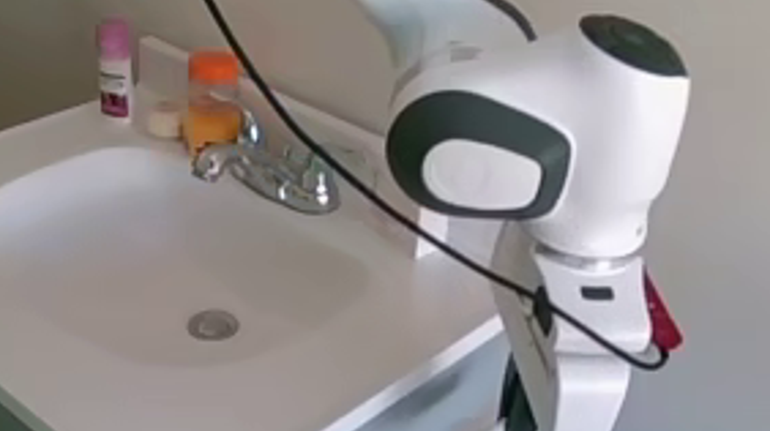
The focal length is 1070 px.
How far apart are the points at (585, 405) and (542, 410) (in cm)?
4.2
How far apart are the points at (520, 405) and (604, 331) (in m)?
0.14
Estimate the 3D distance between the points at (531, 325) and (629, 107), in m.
0.18
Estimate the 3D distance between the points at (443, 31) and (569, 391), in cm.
23.9
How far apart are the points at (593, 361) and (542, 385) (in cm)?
5.4
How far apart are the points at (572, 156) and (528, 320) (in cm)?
15.6
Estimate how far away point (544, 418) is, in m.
0.70
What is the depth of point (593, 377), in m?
0.67
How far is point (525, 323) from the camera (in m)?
0.75
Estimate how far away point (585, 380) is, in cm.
66.8
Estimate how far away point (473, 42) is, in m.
0.66
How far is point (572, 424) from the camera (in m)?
0.68
